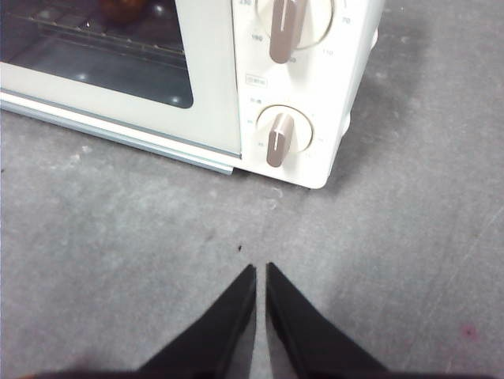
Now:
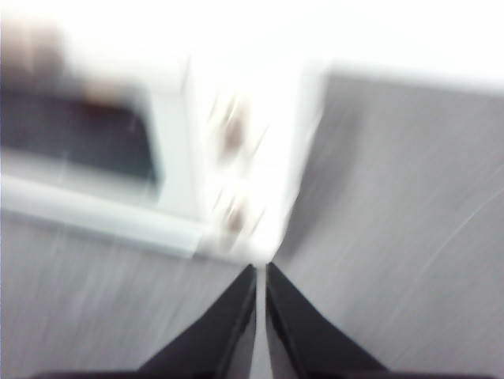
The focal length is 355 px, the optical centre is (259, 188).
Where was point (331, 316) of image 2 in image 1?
[387, 257]
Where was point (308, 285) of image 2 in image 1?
[361, 220]
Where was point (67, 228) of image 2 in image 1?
[90, 139]
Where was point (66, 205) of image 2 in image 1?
[87, 111]
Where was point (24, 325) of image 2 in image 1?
[45, 241]
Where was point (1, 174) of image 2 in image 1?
[14, 72]
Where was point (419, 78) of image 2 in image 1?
out of view
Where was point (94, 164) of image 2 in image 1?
[114, 60]
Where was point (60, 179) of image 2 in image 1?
[77, 78]
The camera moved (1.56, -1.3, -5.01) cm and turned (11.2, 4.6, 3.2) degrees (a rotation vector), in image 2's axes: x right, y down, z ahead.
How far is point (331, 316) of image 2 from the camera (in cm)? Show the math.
Same point in image 1: (387, 257)
Lens distortion: small
Without the rotation = (387, 257) rotated by (-11.2, -4.6, -3.2) degrees = (368, 323)
Shift in x = 368 - 331 = 37 px
Pixels from centre = 368 - 259 = 109 px
Depth = (focal length · move right - pixels from centre · move ahead) / shift = (355 · 1.56 - 109 · (-5.01)) / 37 = (553.8 - (-546.09)) / 37 = 1099.89 / 37 = 29.7 cm
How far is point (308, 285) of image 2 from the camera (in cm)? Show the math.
Same point in image 1: (361, 220)
Lens distortion: small
Without the rotation = (361, 220) rotated by (-11.2, -4.6, -3.2) degrees = (337, 286)
Shift in x = 337 - 308 = 29 px
Pixels from centre = 337 - 259 = 78 px
Depth = (focal length · move right - pixels from centre · move ahead) / shift = (355 · 1.56 - 78 · (-5.01)) / 29 = (553.8 - (-390.78)) / 29 = 944.58 / 29 = 32.6 cm
